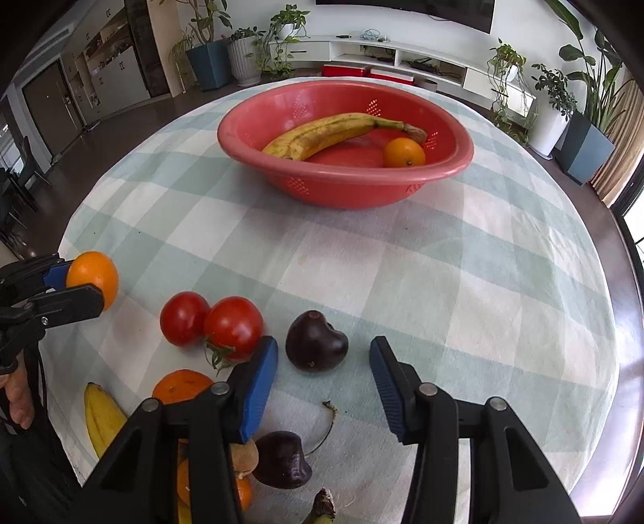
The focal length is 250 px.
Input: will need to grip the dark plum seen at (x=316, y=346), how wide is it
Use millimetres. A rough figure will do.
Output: 30mm
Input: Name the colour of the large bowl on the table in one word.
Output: Red
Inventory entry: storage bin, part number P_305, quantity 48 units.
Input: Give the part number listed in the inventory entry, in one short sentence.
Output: The part number is P_305.
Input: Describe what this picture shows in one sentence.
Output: Black grippers with blue pads reach over a round table with a checked cloth, where fruit and tomatoes lie near a red bowl holding bananas and an orange fruit, with potted plants in the room behind.
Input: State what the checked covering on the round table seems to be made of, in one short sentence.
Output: It seems to be made of fabric.
